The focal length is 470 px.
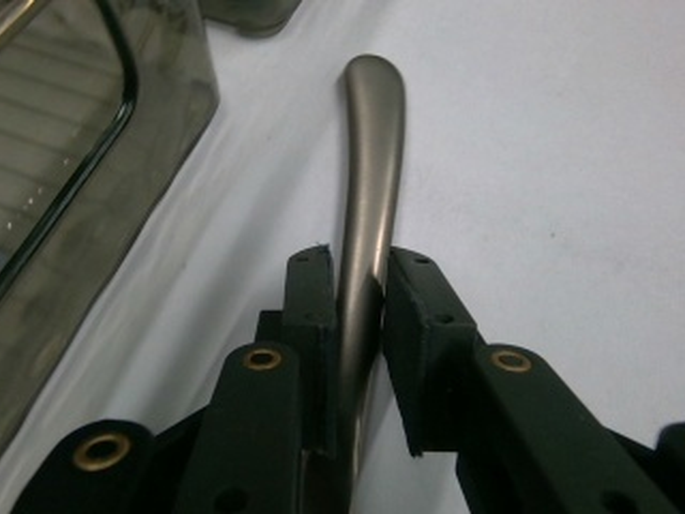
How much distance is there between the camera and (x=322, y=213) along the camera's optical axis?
0.409 ft

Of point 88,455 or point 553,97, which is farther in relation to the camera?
point 553,97

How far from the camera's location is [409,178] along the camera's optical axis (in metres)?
0.131

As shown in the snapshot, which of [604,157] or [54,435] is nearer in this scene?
[54,435]

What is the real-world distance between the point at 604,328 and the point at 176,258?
0.355 ft

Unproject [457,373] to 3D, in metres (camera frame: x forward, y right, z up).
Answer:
(0.075, 0.018, -0.019)

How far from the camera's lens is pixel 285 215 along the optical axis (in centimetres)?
12.4

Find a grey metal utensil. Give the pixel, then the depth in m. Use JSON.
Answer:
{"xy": [369, 183], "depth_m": 0.112}

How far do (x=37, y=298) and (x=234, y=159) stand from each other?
0.206ft

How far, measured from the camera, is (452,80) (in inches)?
5.85

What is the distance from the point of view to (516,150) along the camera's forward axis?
139mm

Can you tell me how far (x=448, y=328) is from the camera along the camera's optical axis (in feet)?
0.240

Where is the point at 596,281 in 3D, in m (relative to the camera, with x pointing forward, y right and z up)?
(0.122, 0.065, -0.006)

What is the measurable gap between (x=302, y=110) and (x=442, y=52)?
0.052 m

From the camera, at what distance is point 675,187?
137 millimetres

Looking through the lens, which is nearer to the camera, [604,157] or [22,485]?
[22,485]

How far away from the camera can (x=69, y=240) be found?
0.092 metres
